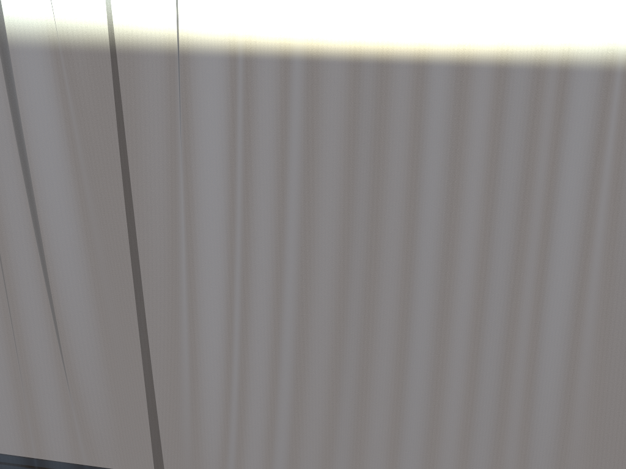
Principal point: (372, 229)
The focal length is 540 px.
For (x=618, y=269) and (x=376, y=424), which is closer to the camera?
(x=618, y=269)

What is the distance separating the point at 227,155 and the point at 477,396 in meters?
0.74

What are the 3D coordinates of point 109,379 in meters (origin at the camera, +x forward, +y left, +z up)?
(1.27, 0.62, -0.36)

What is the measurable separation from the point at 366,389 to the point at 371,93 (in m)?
0.62

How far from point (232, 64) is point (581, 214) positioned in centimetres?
72

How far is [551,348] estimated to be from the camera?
1090 millimetres

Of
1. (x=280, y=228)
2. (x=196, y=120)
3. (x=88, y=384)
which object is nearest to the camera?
(x=196, y=120)

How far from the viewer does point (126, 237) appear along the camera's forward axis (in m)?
1.14

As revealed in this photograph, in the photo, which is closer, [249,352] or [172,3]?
[172,3]

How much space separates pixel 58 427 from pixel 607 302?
4.32 feet

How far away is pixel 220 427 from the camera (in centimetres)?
127

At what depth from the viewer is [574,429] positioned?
1113mm

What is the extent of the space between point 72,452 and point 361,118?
1.12m

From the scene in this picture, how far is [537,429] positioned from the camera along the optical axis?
116 centimetres

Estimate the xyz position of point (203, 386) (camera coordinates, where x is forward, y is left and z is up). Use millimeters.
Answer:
(1198, 377, -352)

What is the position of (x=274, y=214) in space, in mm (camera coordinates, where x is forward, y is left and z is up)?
(1121, 203, 30)

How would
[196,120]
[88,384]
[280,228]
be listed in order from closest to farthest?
[196,120], [280,228], [88,384]

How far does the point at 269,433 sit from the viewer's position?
1280mm

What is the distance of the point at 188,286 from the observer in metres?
1.11

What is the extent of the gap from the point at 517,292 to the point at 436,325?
0.17 m

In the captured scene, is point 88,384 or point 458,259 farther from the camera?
point 88,384

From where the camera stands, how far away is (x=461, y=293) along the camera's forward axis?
107 centimetres

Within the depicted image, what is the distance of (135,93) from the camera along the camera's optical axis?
3.43ft
